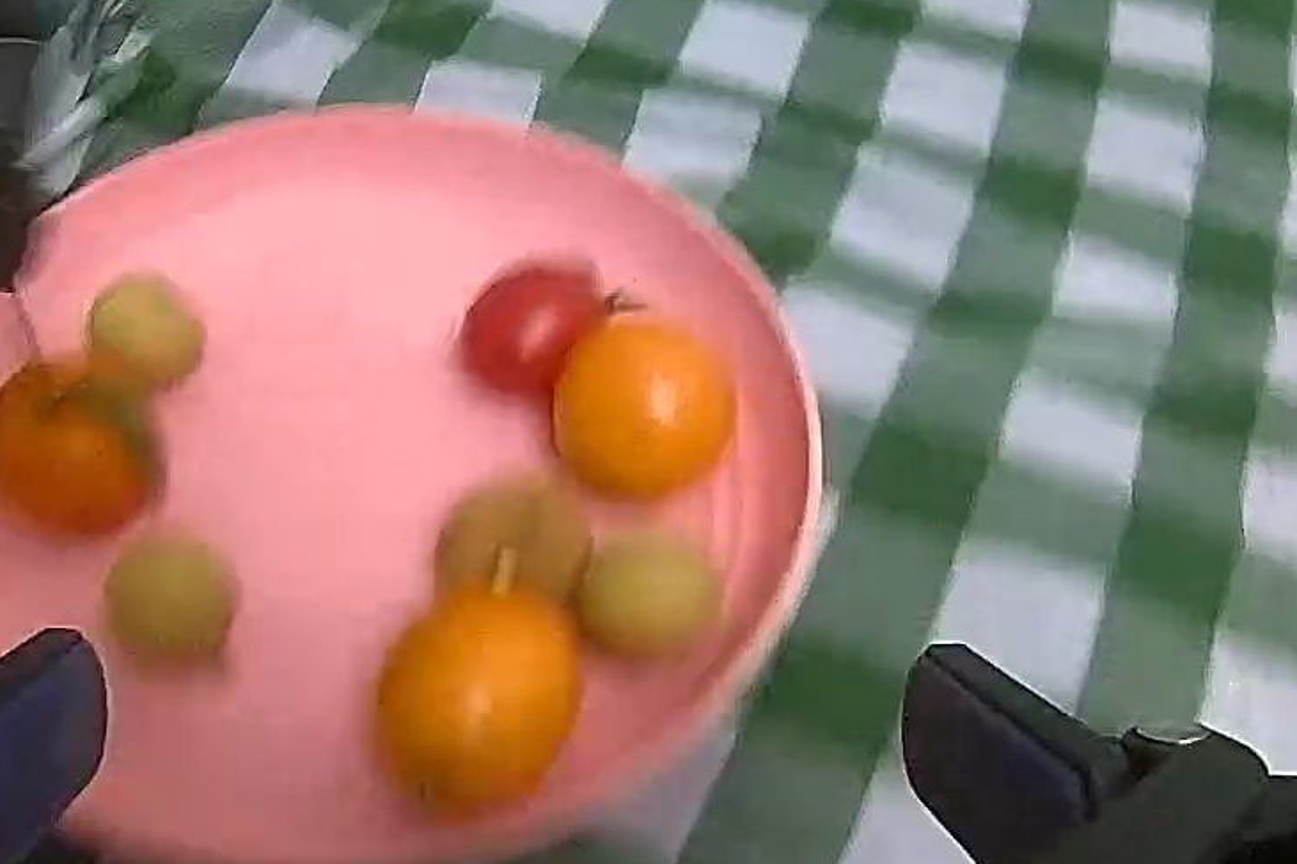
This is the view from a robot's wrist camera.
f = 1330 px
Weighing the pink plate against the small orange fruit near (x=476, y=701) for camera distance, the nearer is the small orange fruit.
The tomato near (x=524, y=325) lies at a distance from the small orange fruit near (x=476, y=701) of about 9.4 centimetres.
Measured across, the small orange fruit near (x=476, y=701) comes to 3.5 centimetres.
